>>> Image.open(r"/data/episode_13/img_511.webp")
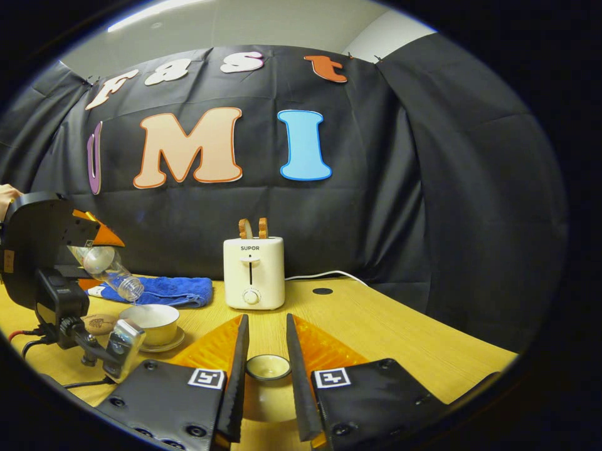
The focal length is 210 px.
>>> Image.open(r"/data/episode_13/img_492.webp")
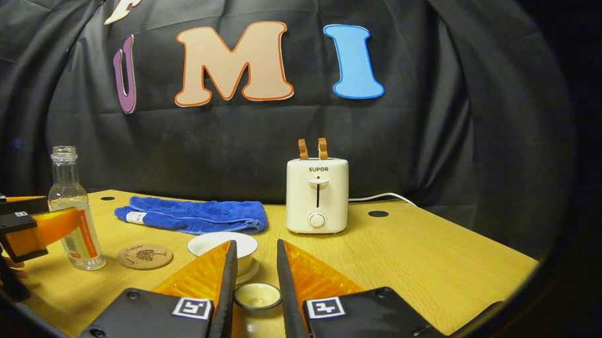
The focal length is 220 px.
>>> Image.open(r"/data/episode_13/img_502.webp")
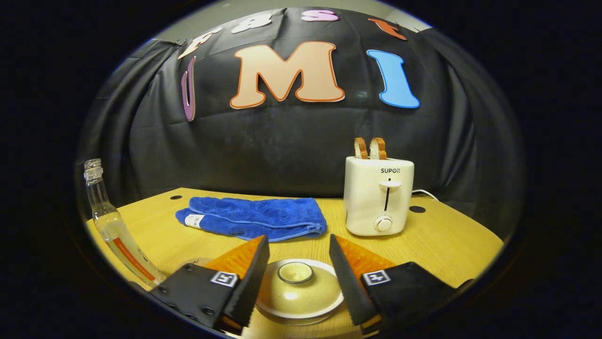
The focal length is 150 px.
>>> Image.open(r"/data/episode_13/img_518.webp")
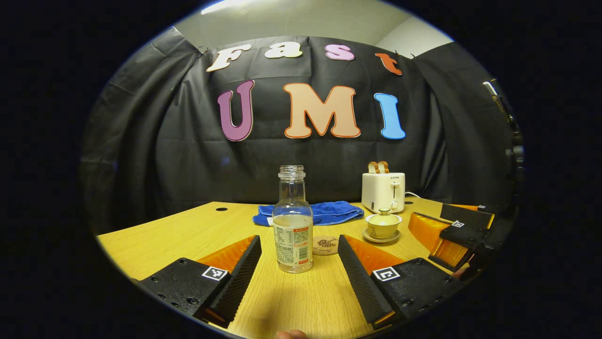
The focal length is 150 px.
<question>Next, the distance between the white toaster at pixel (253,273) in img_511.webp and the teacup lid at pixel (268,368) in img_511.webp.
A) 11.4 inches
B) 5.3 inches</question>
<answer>A</answer>
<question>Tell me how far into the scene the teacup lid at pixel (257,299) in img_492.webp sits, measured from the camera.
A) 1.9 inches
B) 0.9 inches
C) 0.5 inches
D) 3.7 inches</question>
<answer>D</answer>
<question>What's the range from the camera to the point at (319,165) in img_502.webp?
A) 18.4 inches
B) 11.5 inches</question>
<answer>A</answer>
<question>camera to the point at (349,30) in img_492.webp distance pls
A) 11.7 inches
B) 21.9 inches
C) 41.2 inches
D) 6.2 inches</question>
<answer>B</answer>
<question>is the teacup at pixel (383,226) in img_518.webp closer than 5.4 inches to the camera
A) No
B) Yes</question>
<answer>A</answer>
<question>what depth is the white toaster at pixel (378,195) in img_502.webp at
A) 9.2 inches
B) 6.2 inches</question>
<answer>A</answer>
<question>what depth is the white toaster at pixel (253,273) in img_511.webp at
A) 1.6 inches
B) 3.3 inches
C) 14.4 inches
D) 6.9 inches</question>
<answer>C</answer>
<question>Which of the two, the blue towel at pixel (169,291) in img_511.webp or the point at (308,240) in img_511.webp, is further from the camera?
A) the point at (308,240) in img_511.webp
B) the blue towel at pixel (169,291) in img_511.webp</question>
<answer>A</answer>
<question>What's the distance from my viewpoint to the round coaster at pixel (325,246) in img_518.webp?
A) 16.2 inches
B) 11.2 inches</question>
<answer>B</answer>
